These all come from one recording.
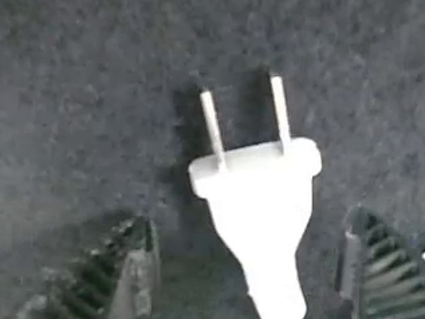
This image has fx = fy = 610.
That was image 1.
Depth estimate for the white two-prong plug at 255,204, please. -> 11.8 cm
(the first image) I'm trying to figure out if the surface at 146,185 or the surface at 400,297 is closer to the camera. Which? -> the surface at 400,297
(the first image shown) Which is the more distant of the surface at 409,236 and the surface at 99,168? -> the surface at 409,236
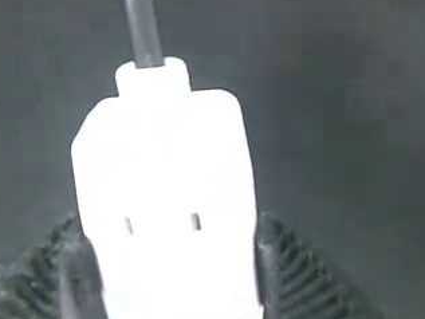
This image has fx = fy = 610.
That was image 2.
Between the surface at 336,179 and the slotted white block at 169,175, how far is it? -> 8.1 cm
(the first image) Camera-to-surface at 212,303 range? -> 14.1 cm
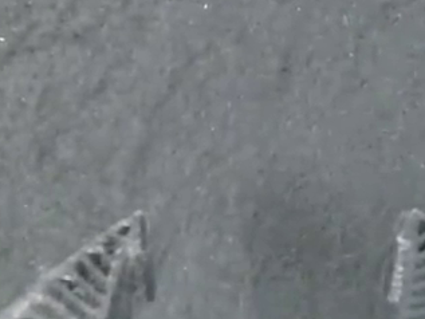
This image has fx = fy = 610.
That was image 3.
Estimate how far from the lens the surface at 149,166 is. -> 17.2 cm
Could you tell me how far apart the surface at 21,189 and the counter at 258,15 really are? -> 8.4 cm
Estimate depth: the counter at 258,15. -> 17.7 cm
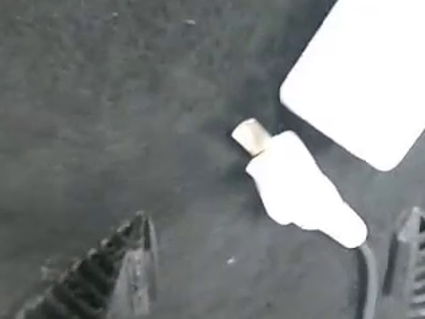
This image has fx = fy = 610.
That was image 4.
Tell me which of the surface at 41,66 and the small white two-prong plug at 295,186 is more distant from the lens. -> the small white two-prong plug at 295,186
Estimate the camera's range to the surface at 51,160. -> 14.5 cm
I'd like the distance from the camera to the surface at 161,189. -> 15.8 cm
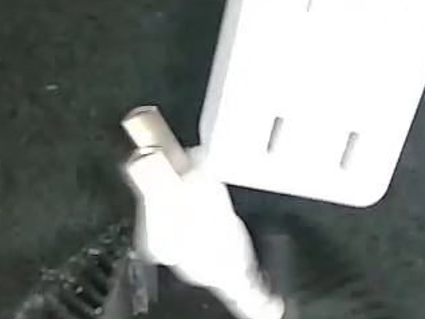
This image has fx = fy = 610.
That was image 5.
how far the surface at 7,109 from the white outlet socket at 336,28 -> 5.9 cm
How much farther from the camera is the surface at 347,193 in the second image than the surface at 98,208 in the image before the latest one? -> 2.8 cm
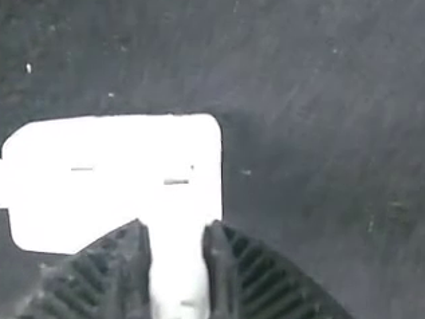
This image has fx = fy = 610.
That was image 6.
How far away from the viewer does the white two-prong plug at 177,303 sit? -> 12.7 cm
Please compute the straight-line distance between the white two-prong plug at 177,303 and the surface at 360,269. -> 5.1 cm
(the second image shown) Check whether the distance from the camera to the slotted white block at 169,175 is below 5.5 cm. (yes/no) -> no
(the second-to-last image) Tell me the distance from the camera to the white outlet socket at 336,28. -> 9.1 cm
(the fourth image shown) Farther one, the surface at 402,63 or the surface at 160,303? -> the surface at 160,303
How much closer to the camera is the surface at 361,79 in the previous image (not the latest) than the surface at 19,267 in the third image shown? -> 7.5 cm
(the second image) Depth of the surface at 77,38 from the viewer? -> 16.1 cm
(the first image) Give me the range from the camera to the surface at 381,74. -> 12.2 cm
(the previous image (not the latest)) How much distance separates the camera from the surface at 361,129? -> 9.7 cm
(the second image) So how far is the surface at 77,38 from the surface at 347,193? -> 9.0 cm
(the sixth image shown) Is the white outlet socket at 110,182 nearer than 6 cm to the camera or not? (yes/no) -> no
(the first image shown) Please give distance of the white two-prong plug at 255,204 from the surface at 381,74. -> 3.6 cm
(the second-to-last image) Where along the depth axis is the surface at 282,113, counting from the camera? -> 9.5 cm
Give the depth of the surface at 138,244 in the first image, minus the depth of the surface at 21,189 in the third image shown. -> -5.5 cm
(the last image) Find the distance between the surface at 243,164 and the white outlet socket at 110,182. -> 3.0 cm
